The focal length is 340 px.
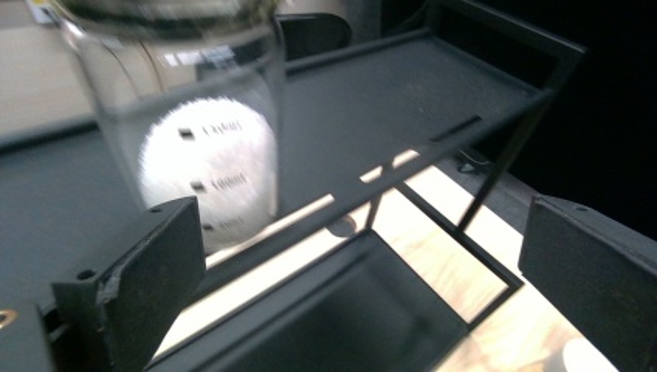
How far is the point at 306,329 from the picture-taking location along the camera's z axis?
405mm

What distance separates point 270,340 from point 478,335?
26.4 cm

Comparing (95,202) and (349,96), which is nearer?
(95,202)

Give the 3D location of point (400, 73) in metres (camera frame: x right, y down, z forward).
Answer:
(0.062, -0.097, 0.289)

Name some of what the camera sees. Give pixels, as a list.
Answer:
- jar (182,109)

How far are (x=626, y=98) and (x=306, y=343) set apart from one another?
0.84 metres

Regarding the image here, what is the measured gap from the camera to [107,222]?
0.541 ft

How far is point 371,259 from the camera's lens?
48.4 centimetres

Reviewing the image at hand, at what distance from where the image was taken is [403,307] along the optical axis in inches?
17.25

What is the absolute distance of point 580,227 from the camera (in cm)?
7.5

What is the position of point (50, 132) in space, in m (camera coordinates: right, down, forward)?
(-0.163, -0.031, 0.195)

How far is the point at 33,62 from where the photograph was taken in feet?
5.36

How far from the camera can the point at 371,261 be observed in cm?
48.3

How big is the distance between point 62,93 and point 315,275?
193.3 centimetres

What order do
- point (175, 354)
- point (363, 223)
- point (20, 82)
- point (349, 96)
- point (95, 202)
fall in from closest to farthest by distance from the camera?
point (95, 202) → point (349, 96) → point (175, 354) → point (363, 223) → point (20, 82)

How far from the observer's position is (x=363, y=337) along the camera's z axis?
0.41 m

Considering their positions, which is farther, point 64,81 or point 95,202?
point 64,81

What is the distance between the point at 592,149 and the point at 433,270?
2.127ft
